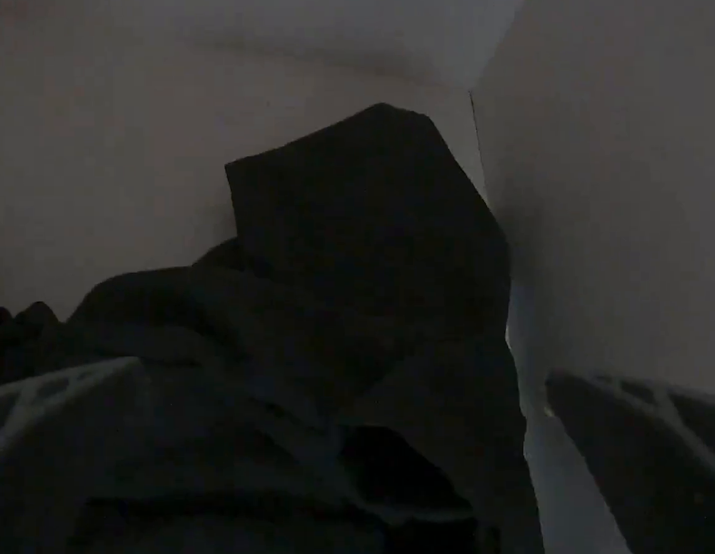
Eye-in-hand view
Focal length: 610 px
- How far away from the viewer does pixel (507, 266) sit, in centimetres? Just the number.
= 34
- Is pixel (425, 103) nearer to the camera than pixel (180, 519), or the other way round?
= pixel (180, 519)
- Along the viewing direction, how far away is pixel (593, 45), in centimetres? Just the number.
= 32
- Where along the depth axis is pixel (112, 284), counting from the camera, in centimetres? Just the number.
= 24
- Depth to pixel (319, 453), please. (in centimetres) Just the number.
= 20
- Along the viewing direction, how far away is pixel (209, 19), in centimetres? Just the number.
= 41
